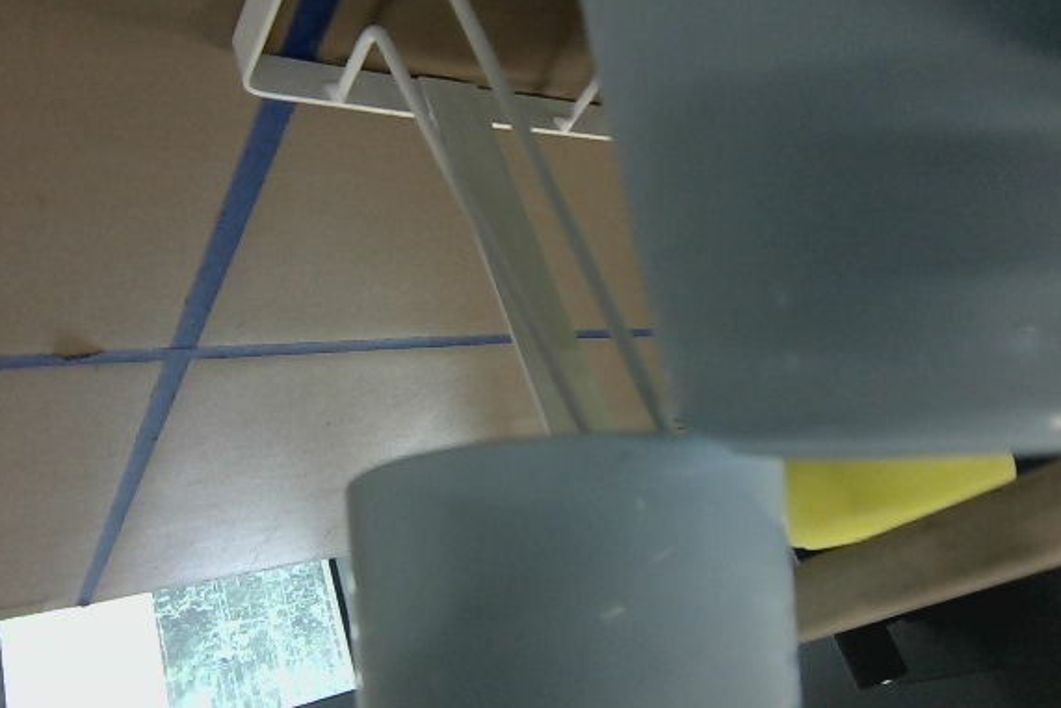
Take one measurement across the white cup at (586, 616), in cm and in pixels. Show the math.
Physical size: about 5.3 cm
Opposite edges: (355, 616), (792, 616)
Apparent size = 792 - 355 = 437 px
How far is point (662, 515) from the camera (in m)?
0.092
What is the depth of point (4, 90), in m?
0.209
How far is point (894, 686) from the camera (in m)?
0.719
